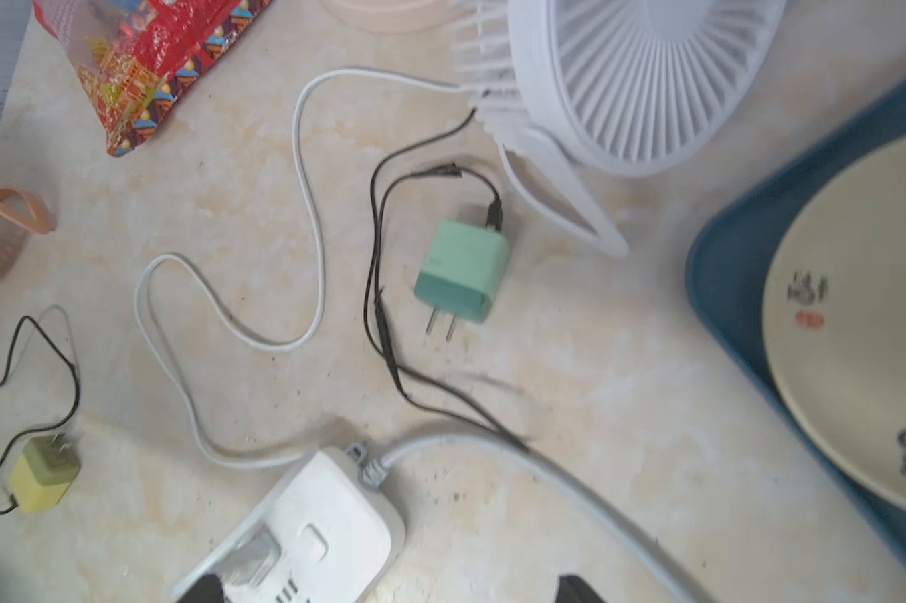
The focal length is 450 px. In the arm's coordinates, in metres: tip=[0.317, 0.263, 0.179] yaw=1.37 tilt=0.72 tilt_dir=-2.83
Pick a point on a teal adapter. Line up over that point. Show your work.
Teal adapter: pixel (461, 271)
Going straight down, the gripper lands at: (513, 464)
Error right in the picture ~ -0.022 m
Error up in the picture ~ 0.095 m
Picture right, in the arm's axes = (cos(yaw), sin(yaw)) = (cos(1.37), sin(1.37)) = (0.199, 0.980)
Picture up, in the arm's axes = (-sin(yaw), cos(yaw)) = (-0.980, 0.199)
Move = error right * picture right + error up * picture up = -0.022 * (0.199, 0.980) + 0.095 * (-0.980, 0.199) = (-0.097, -0.003) m
Goal = tip + move = (0.317, 0.263) + (-0.097, -0.003) = (0.220, 0.260) m
Length of the move = sqrt((-0.097)**2 + (-0.003)**2) = 0.097 m
Lined up before the move (within 0.02 m)? 0.097 >= 0.02, so no
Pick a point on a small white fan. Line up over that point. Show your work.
Small white fan: pixel (646, 26)
Going straight down, the gripper lands at: (513, 464)
Error right in the picture ~ 0.066 m
Error up in the picture ~ 0.164 m
Picture right, in the arm's axes = (cos(yaw), sin(yaw)) = (cos(1.37), sin(1.37)) = (0.199, 0.980)
Picture up, in the arm's axes = (-sin(yaw), cos(yaw)) = (-0.980, 0.199)
Move = error right * picture right + error up * picture up = 0.066 * (0.199, 0.980) + 0.164 * (-0.980, 0.199) = (-0.148, 0.097) m
Goal = tip + move = (0.317, 0.263) + (-0.148, 0.097) = (0.169, 0.360) m
Length of the move = sqrt((-0.148)**2 + 0.097**2) = 0.177 m
Lined up before the move (within 0.02 m)? 0.177 >= 0.02, so no
